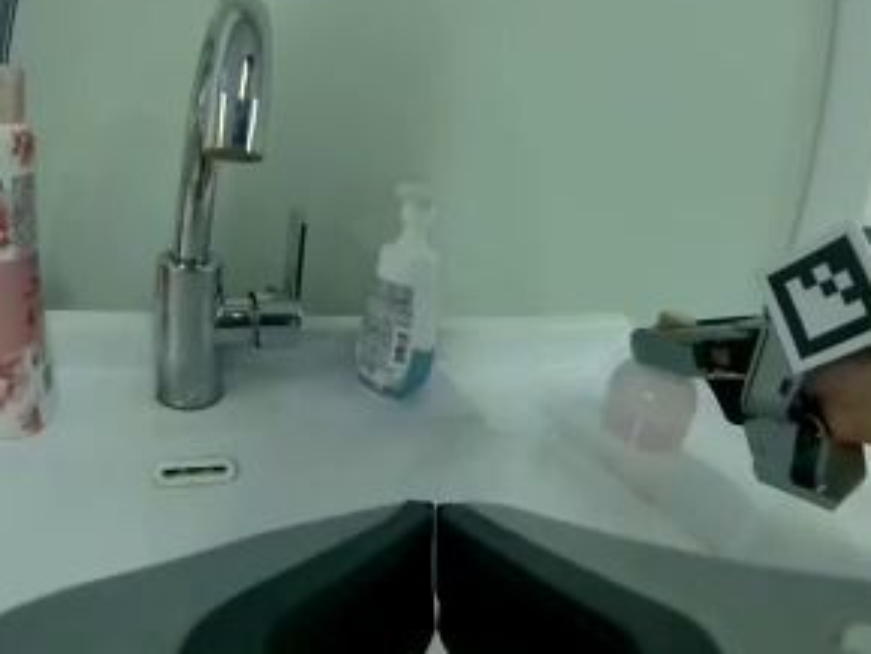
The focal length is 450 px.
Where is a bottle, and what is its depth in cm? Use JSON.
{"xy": [402, 317], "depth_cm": 34.1}
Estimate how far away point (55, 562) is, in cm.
19.0
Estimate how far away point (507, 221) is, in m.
0.635
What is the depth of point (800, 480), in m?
0.224
